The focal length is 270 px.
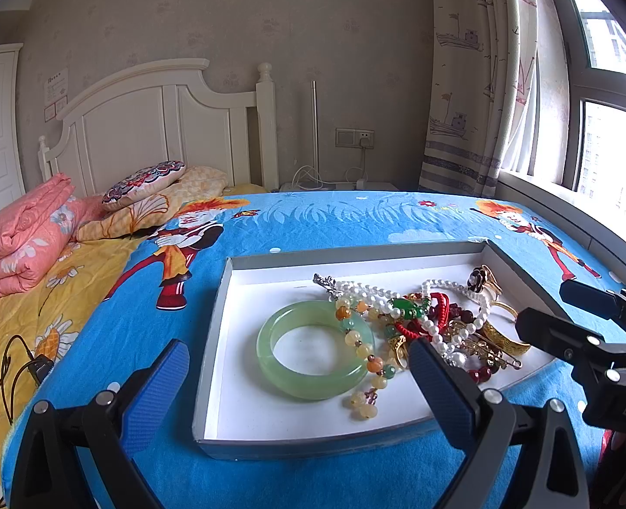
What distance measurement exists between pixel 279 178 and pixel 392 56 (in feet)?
2.63

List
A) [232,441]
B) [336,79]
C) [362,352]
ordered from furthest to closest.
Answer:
[336,79] > [362,352] > [232,441]

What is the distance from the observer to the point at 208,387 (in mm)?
130

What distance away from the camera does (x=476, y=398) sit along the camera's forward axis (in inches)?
2.43

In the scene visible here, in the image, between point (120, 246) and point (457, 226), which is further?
point (120, 246)

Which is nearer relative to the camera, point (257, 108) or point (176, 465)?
point (176, 465)

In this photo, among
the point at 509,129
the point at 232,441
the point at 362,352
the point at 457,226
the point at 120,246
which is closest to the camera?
the point at 232,441

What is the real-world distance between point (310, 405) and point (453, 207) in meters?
0.47

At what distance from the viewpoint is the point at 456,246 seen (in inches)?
10.57

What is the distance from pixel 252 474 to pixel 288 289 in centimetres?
16.4

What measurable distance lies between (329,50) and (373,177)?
0.64 m

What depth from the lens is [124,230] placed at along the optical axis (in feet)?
2.50

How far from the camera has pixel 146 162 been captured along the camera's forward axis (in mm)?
1080

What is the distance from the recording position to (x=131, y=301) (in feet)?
0.74

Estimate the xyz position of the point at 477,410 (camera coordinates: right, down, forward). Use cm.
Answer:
(4.9, 4.4, 5.7)

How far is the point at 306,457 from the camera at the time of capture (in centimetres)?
11.3

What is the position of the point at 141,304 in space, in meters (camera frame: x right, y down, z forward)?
(-0.171, 0.048, 0.224)

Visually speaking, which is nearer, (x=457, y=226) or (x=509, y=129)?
(x=457, y=226)

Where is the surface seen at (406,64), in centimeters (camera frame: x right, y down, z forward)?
(43.8, -87.6, 94.7)

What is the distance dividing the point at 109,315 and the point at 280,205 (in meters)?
0.33

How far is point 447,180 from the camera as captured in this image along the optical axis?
0.87 meters

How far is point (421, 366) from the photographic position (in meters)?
0.09

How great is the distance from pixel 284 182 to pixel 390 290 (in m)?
1.07
